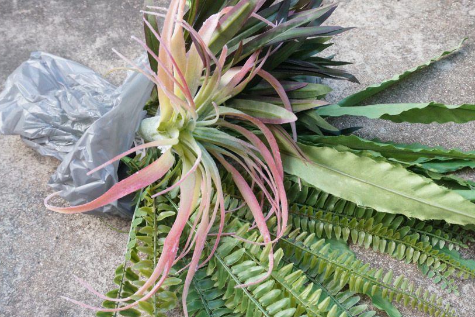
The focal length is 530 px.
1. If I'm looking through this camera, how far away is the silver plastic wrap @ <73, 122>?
589 millimetres
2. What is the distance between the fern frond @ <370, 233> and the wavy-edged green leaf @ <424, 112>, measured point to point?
141 millimetres
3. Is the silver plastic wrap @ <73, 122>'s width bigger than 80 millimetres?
Yes
